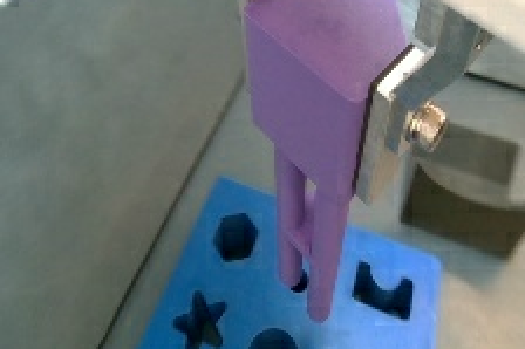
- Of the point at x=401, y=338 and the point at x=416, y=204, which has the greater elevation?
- The point at x=401, y=338 is higher.
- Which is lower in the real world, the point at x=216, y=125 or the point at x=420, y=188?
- It's the point at x=216, y=125.
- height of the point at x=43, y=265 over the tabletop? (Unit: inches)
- Its height is 2.7 in.
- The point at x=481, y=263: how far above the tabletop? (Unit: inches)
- It's 0.0 in up.
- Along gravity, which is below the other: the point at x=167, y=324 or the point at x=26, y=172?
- It's the point at x=167, y=324.
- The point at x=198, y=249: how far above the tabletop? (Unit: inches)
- Its height is 1.9 in.
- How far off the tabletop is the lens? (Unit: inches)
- The camera is at 13.3 in.
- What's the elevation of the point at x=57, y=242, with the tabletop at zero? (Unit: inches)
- It's 2.7 in up.
